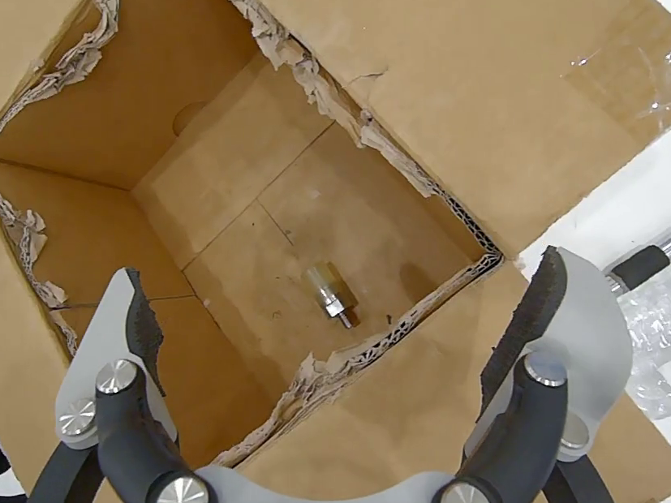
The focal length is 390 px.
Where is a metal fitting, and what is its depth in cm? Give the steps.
Pixel: (330, 302)
Edge pixels: (315, 265), (353, 326)
Size in pixels = √((353 - 315)² + (326 - 265)²) = 72 px
Real size ≈ 6.3 cm
Distance from the camera = focal length · real size / size in pixels = 390 · 6.3 / 72 = 34.1 cm
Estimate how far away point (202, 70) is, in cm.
35.8
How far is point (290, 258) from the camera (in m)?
0.36
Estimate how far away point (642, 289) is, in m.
0.26
